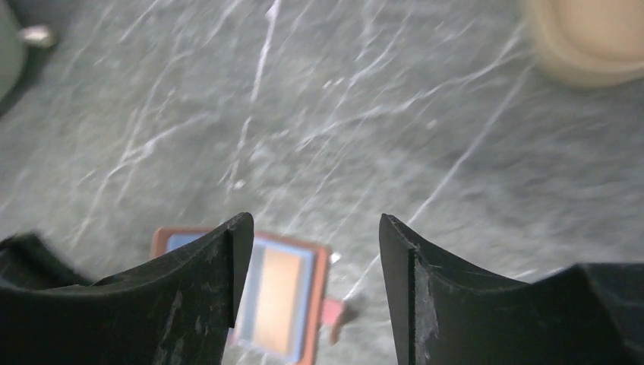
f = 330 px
<question>Say which is nearer to the lens: the spot at pixel (x=352, y=320) or the spot at pixel (x=449, y=347).</question>
<answer>The spot at pixel (x=449, y=347)</answer>
<question>Say which is nearer to the lens: the spot at pixel (x=60, y=17) or the spot at pixel (x=546, y=249).</question>
<answer>The spot at pixel (x=546, y=249)</answer>
<question>Say which is nearer to the lens: the spot at pixel (x=234, y=30) or the spot at pixel (x=544, y=257).</question>
<answer>The spot at pixel (x=544, y=257)</answer>
